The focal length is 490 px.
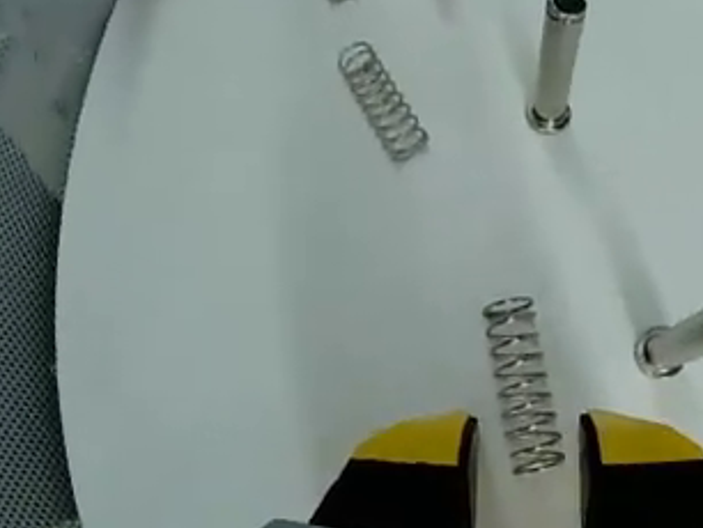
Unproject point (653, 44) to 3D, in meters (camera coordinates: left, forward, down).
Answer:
(-0.121, 0.158, -0.092)

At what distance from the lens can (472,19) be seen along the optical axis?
18.5 centimetres

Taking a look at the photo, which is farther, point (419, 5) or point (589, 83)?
point (419, 5)

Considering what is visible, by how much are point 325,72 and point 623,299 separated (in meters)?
0.147

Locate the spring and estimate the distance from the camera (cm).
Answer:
(527,382), 13.4 cm

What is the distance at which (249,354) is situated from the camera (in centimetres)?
16.2

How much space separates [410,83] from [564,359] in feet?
0.387

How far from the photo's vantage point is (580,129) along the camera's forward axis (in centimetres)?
15.5

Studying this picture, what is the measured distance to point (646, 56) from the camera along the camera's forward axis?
157mm

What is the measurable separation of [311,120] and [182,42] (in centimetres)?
10.5

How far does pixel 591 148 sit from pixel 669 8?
9.4cm

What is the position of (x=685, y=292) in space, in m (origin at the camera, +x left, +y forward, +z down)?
(-0.103, 0.127, 0.012)

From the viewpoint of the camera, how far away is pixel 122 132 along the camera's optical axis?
8.57 inches

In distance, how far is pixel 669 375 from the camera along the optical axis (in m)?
0.120

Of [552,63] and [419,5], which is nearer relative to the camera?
[552,63]

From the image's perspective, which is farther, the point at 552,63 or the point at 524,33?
the point at 524,33

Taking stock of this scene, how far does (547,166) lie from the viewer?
0.504ft

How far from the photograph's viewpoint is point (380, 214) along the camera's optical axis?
0.165 m

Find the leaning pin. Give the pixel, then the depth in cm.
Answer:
[699,334], 8.6 cm
